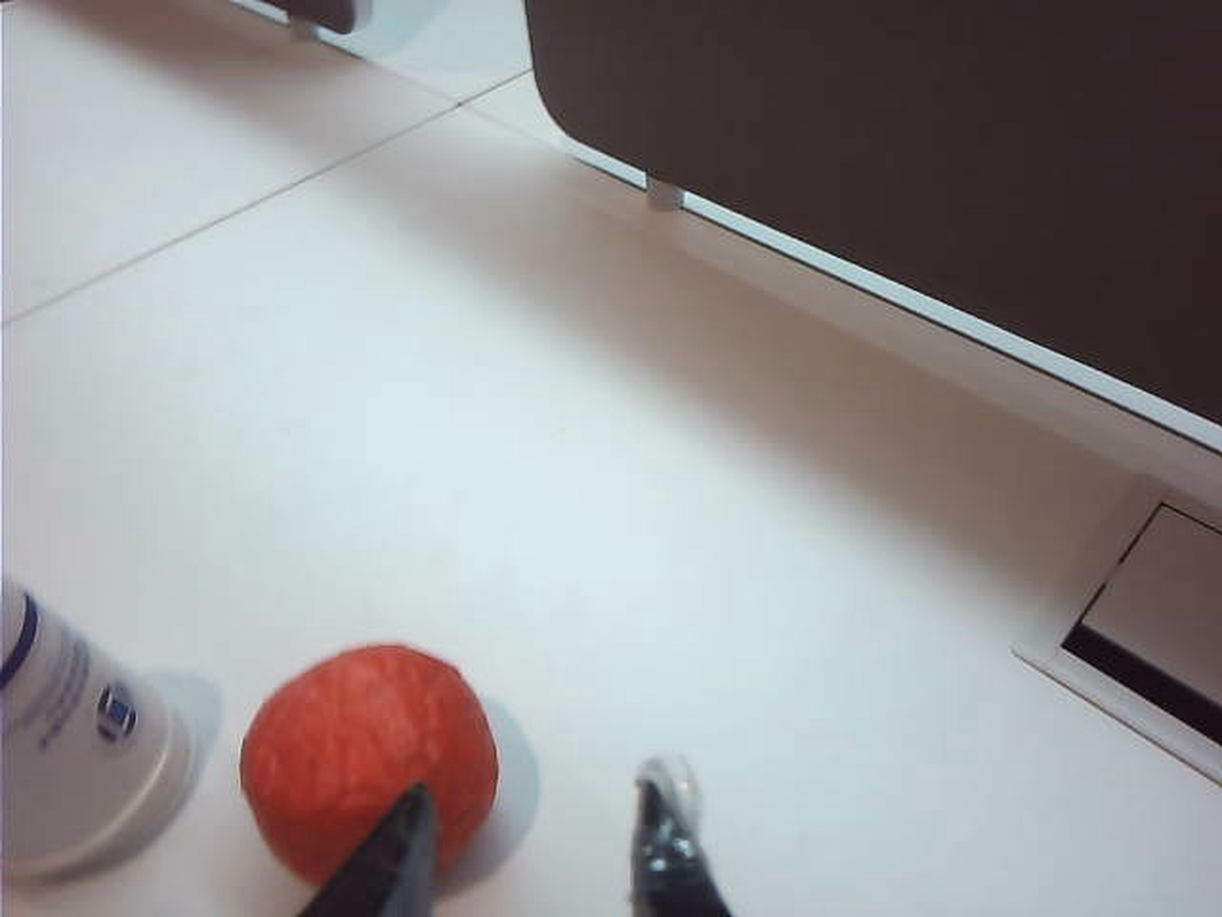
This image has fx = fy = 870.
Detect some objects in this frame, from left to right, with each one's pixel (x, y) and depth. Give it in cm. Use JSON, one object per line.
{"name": "white bottle", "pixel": [94, 761], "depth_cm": 26.4}
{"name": "red ball", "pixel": [325, 757], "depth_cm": 23.9}
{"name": "dark desk divider panel", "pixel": [1049, 172], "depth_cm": 35.2}

